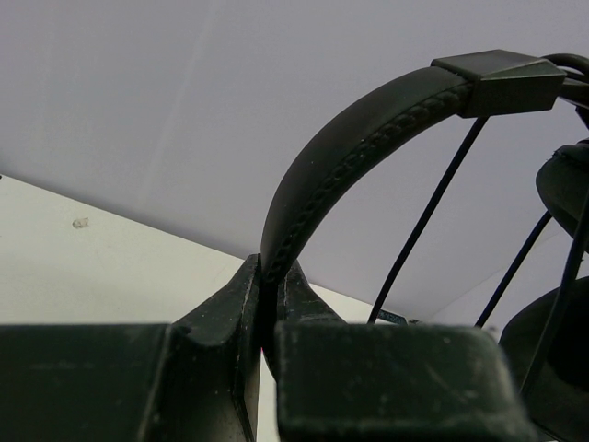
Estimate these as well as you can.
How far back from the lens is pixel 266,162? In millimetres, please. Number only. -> 655
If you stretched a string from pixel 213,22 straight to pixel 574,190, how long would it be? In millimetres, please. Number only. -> 499
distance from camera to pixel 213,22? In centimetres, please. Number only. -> 49.4
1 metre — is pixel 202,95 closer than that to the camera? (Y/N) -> Y
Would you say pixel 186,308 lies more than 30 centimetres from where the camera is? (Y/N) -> Y
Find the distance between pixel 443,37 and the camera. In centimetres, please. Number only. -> 51.3
